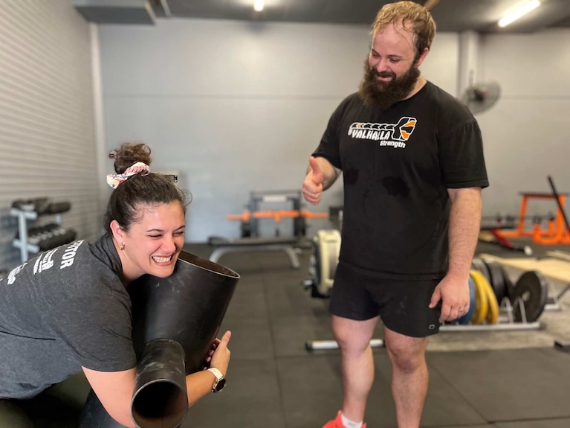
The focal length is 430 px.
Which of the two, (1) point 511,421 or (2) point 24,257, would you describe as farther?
(2) point 24,257

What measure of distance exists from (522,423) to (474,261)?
59.7 inches

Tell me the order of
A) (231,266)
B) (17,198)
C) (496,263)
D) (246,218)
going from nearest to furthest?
(496,263), (17,198), (231,266), (246,218)

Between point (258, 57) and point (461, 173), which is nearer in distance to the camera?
point (461, 173)

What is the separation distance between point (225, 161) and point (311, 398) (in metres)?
5.01

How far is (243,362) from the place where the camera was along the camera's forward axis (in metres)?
2.40

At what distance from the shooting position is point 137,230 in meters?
0.98

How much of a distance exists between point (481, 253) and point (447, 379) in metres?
3.66

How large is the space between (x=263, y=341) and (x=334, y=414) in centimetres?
91

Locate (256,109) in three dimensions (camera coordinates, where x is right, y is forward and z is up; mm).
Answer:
(-427, 6579, 1595)

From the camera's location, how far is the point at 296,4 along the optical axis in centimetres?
578

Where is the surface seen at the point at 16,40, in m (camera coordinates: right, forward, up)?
(-2.31, 3.78, 1.49)

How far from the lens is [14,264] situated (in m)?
3.76

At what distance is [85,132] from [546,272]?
5607 millimetres

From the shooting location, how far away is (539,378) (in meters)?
2.17

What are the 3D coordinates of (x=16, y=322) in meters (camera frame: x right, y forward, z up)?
(-0.62, 1.01, -0.25)

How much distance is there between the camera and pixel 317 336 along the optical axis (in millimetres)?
2790

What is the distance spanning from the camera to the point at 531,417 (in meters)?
1.82

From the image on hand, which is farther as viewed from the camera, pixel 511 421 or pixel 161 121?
pixel 161 121

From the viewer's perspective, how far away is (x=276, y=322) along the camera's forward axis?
305cm

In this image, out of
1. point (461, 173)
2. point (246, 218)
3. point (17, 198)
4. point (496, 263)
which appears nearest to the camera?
point (461, 173)

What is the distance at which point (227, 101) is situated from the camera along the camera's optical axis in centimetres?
653

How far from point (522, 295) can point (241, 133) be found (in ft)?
15.4
